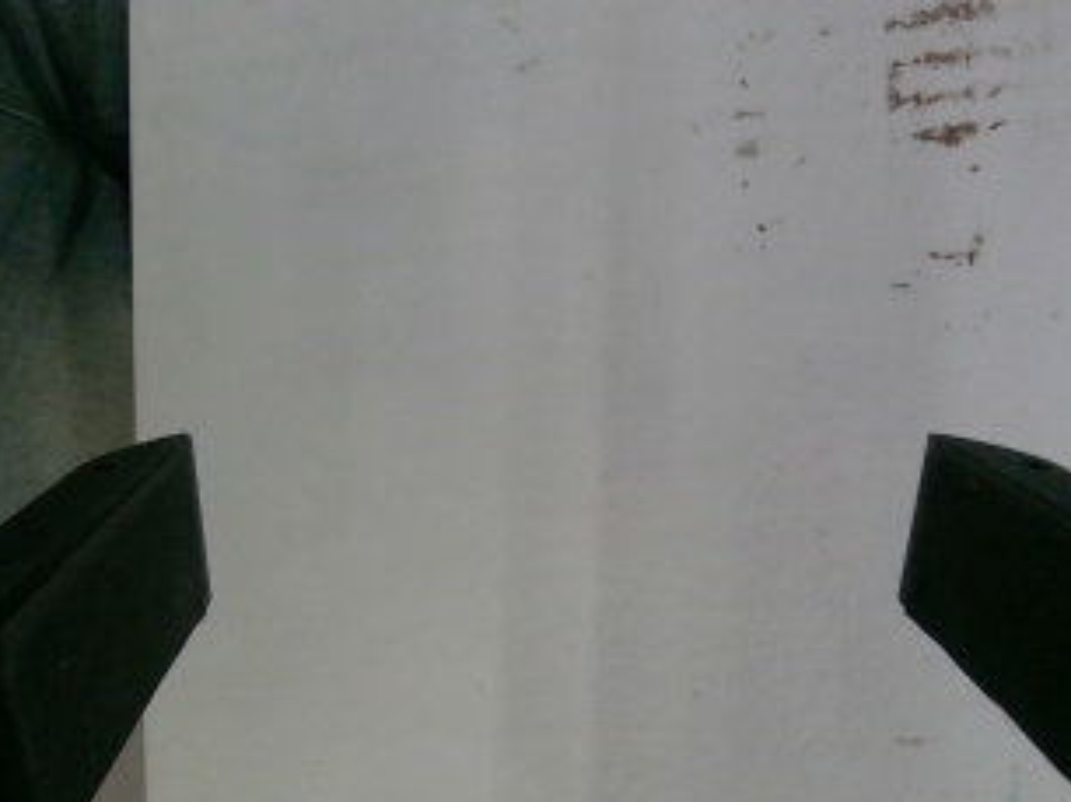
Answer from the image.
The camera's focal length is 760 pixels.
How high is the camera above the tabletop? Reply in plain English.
The camera is at 22.1 centimetres.

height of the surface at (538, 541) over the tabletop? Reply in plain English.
It's 0.0 centimetres up.

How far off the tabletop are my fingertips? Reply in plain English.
I'd estimate 10.9 centimetres.

